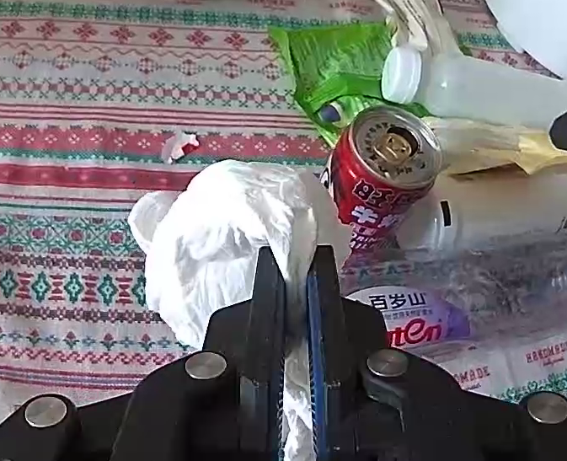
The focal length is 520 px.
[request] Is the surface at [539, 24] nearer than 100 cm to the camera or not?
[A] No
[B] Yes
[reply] [B]
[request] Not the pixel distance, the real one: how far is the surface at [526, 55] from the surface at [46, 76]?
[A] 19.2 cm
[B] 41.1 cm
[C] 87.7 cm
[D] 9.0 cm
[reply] [B]
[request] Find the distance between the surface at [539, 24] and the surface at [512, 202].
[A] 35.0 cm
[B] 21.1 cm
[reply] [B]
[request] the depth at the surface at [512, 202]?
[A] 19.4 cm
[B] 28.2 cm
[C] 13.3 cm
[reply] [B]
